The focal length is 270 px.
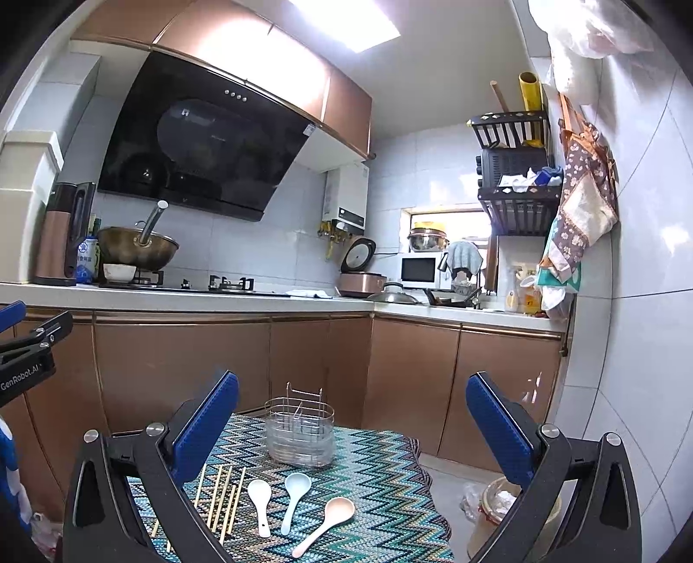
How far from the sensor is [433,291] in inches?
66.10

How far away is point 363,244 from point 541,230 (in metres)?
1.19

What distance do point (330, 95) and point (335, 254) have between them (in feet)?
3.62

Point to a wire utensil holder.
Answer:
(300, 433)

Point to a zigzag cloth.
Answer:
[381, 468]

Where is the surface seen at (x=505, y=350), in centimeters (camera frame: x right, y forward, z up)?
(62.6, 95.0, -22.5)

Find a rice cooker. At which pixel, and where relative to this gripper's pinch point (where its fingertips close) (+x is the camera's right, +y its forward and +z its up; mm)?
[362, 277], offset (62, 1605, 149)

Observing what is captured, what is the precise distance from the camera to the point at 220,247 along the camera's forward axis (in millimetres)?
1239

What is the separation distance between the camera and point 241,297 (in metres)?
0.75

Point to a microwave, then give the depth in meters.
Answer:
[420,271], 1.755 meters

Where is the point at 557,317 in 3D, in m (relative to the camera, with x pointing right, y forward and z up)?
(0.738, 0.752, -0.081)

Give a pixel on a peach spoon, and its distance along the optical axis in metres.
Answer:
[325, 524], 0.317 metres

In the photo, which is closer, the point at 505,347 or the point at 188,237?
the point at 505,347

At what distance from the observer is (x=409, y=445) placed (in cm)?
60.1

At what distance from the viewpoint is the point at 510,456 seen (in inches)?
2.82

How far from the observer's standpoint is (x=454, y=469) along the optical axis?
1.02m

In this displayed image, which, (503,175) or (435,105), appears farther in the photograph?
(435,105)

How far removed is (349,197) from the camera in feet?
5.89

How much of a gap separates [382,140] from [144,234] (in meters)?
2.04

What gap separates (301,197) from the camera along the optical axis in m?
1.64

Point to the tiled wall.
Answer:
(641, 303)

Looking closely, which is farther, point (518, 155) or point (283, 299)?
point (518, 155)

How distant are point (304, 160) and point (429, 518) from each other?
1792mm
